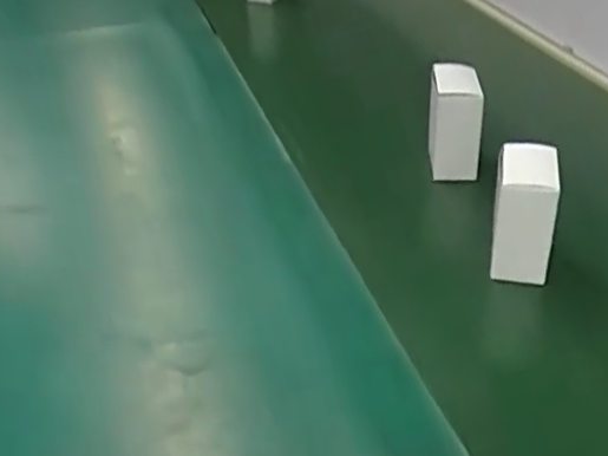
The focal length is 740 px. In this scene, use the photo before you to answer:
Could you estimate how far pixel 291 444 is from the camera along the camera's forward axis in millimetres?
446

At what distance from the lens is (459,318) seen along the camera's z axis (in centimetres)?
81.6

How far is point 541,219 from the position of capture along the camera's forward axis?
1.769 ft

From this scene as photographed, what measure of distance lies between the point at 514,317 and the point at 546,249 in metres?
0.236

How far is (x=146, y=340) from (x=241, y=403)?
0.101 meters

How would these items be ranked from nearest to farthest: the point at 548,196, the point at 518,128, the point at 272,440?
the point at 272,440 → the point at 548,196 → the point at 518,128

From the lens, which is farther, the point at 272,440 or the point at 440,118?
the point at 440,118

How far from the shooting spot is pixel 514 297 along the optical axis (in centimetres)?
76.9

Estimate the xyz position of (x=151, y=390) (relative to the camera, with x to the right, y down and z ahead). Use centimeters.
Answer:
(-10.1, 10.8, 49.5)

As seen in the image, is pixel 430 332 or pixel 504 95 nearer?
pixel 504 95

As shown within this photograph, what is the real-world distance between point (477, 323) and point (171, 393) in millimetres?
427

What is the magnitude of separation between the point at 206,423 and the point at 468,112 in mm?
370

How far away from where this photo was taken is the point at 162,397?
1.603 feet

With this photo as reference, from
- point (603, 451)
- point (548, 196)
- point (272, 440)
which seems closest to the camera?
point (603, 451)

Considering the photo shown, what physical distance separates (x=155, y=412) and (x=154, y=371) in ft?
0.125

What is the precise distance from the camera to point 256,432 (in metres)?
0.457

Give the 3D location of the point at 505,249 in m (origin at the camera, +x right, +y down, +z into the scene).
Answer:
(0.155, 0.017, 0.561)

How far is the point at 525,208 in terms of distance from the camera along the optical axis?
535 mm

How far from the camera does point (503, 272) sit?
1.886 ft

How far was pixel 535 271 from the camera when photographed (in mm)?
568

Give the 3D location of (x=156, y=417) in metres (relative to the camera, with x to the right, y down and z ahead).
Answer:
(-0.094, 0.121, 0.475)

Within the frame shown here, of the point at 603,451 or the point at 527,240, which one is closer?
the point at 603,451

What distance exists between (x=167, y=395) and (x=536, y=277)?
293 mm
